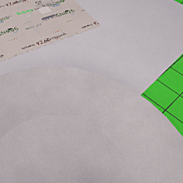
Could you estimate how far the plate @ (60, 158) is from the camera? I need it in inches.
6.1 inches
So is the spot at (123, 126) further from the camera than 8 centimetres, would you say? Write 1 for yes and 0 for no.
1
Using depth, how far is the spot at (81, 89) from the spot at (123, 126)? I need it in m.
0.038 metres
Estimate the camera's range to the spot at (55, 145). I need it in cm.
16.1 centimetres
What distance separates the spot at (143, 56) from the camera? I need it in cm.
23.7 centimetres
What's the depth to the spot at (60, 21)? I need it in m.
0.244 metres
